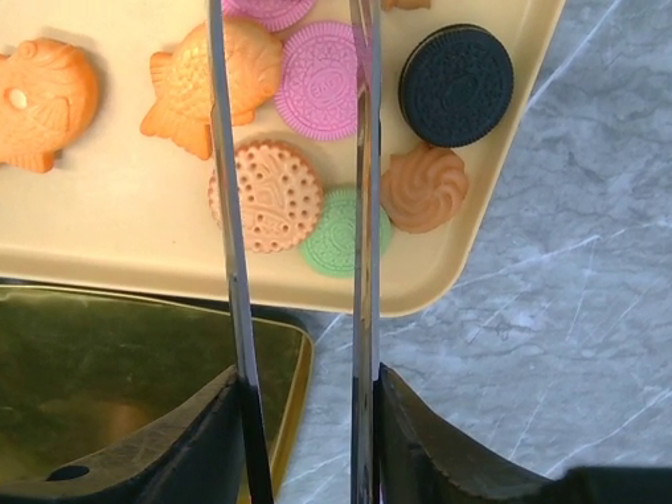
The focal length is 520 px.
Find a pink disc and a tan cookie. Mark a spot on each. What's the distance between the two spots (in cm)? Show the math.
Pink disc: at (316, 95), depth ≈ 20.5 cm
Tan cookie: at (282, 195), depth ≈ 21.7 cm
Offset in the image plane ≈ 4.0 cm
Depth offset = 21.7 - 20.5 = 1.2 cm
Total distance = √(offset in the image plane² + depth offset²) = √(4.0² + 1.2²) = 4.2 cm
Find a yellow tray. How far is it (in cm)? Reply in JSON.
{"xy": [117, 218], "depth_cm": 22.7}
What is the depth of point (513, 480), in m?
0.07
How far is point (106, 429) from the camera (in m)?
0.29
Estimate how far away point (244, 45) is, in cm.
18.0
